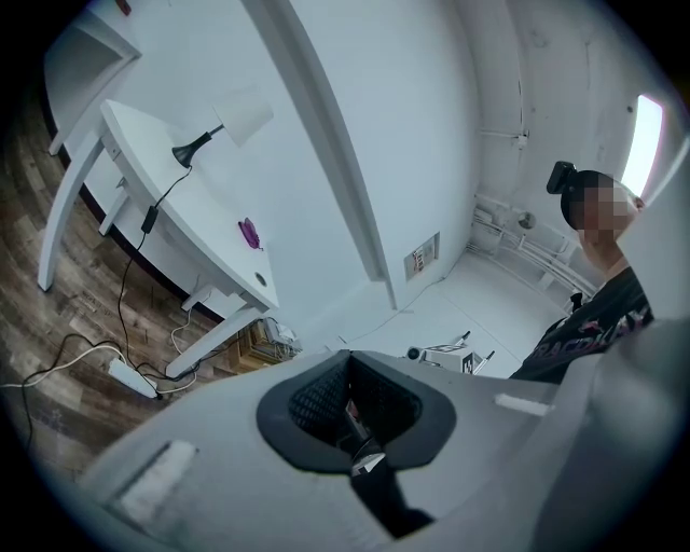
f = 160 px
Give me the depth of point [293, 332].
Close to 55.8 inches.
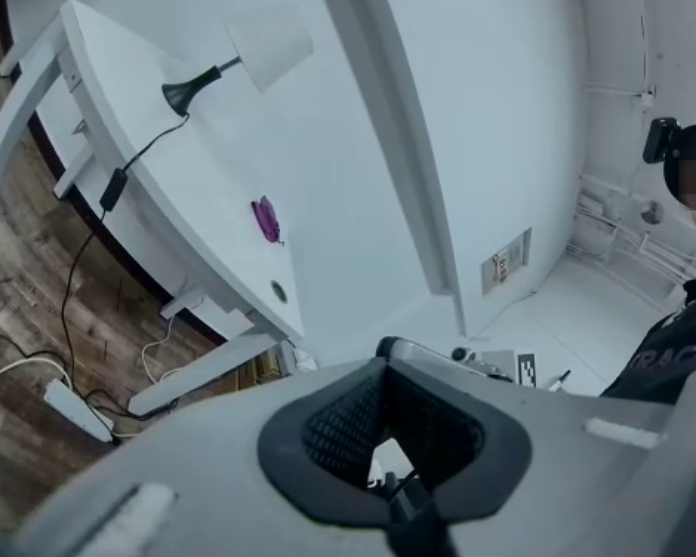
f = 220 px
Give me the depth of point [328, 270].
Close to 45.5 inches.
